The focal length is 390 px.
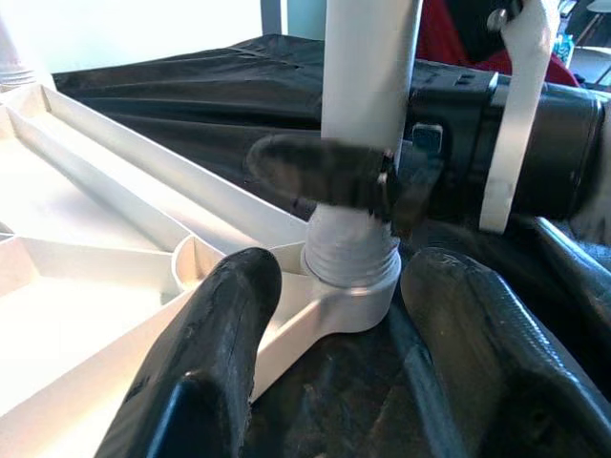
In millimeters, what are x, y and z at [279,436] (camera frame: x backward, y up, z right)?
(-165, -89, -13)

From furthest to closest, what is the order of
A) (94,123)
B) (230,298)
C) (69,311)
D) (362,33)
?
1. (94,123)
2. (69,311)
3. (362,33)
4. (230,298)

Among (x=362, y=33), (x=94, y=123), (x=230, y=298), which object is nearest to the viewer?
(x=230, y=298)

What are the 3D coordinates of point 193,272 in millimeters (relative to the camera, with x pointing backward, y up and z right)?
(-210, -25, -63)

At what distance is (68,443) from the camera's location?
14.5cm

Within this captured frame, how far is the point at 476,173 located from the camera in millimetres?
141

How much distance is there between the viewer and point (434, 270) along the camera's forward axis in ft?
0.278

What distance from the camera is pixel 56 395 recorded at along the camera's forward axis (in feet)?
0.454

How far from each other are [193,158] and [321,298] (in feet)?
0.730

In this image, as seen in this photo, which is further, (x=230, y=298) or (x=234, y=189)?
(x=234, y=189)

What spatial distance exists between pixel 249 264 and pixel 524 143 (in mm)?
97

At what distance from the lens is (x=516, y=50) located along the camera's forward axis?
120 mm

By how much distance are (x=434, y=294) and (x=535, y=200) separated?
0.263ft

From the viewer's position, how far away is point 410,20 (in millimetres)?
132

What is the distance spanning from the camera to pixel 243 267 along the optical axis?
0.085 m

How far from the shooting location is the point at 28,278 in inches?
8.42

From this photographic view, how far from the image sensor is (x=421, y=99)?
148 mm

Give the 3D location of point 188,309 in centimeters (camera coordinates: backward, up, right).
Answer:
(-7.1, -1.5, -2.2)

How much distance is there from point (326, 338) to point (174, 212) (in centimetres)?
13.8

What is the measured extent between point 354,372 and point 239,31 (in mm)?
785

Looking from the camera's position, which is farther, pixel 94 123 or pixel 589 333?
pixel 94 123

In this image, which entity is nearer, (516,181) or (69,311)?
(516,181)

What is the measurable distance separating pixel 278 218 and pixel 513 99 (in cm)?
14.0
